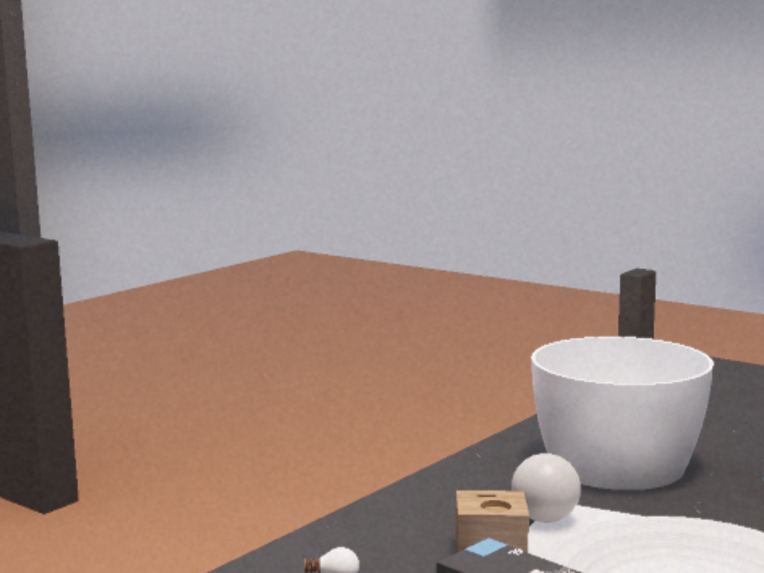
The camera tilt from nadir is 78°.
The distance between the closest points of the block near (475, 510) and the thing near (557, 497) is 2 centimeters.
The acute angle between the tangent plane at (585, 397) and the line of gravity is 3°.
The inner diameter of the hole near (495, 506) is 3 centimeters.
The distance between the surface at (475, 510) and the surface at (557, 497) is 10 centimeters.
